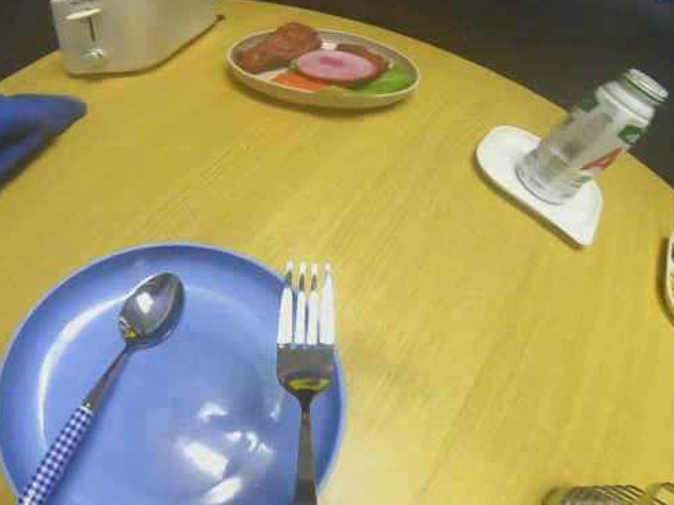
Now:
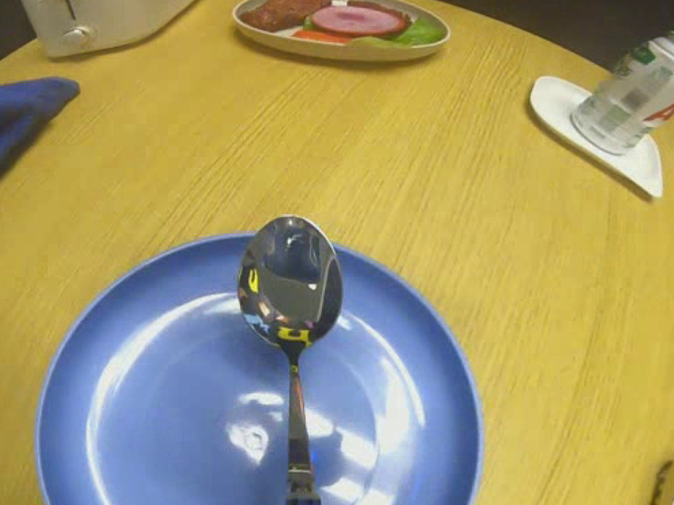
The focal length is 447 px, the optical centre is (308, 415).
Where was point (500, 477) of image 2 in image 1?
[374, 479]
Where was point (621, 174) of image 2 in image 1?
[551, 222]
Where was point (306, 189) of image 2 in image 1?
[250, 222]
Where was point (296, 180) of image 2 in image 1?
[244, 214]
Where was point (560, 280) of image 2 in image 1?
[461, 315]
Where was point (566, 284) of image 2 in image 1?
[468, 319]
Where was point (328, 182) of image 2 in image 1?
[270, 217]
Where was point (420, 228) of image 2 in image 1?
[339, 263]
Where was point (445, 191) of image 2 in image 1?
[370, 233]
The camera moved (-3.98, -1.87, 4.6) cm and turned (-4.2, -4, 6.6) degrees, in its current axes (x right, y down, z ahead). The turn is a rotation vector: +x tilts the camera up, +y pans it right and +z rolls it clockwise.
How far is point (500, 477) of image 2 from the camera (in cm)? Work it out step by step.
Same point in image 1: (374, 479)
Lens distortion: too large to triangulate
Estimated depth ≈ 22.4 cm
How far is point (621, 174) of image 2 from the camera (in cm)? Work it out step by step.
Same point in image 1: (551, 222)
Lens distortion: too large to triangulate
Estimated depth ≈ 25.0 cm
